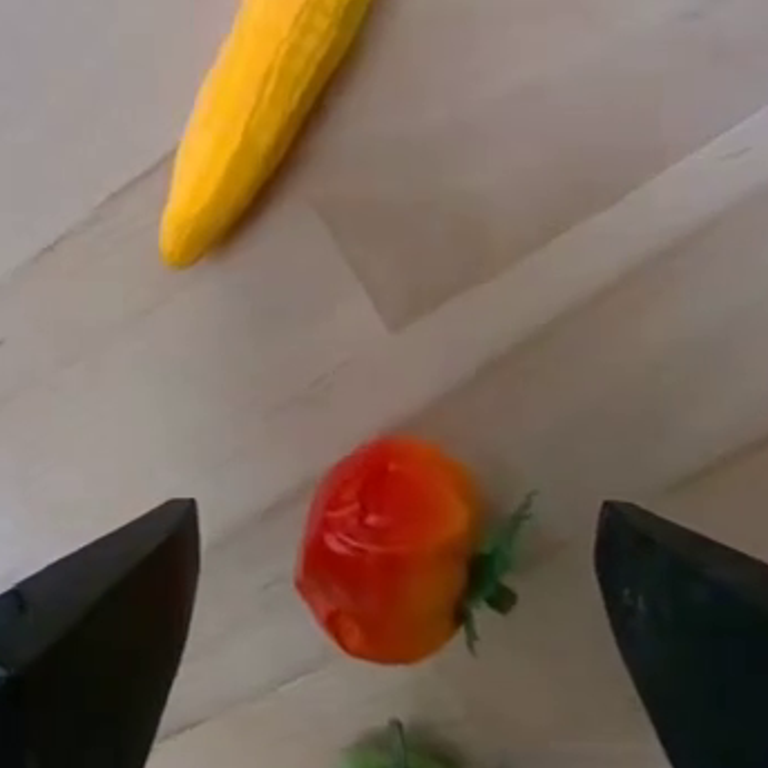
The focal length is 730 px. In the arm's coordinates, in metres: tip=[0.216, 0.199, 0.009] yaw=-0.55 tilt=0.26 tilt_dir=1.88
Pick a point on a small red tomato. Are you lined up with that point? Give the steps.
Small red tomato: at (400, 570)
Spot straight below the gripper: (406, 533)
Error right in the picture ~ 0.001 m
Error up in the picture ~ -0.001 m
Picture right, in the arm's axes = (cos(yaw), sin(yaw)) = (cos(-0.55), sin(-0.55)) = (0.853, -0.523)
Picture up, in the arm's axes = (-sin(yaw), cos(yaw)) = (0.523, 0.853)
Move = error right * picture right + error up * picture up = 0.001 * (0.853, -0.523) + (-0.001) * (0.523, 0.853) = (0.000, -0.001) m
Target = tip + move = (0.216, 0.199) + (0.000, -0.001) = (0.216, 0.198) m
Length of the move = sqrt(0.000**2 + (-0.001)**2) = 0.001 m
Lined up (within 0.02 m)? 0.001 < 0.02, so yes
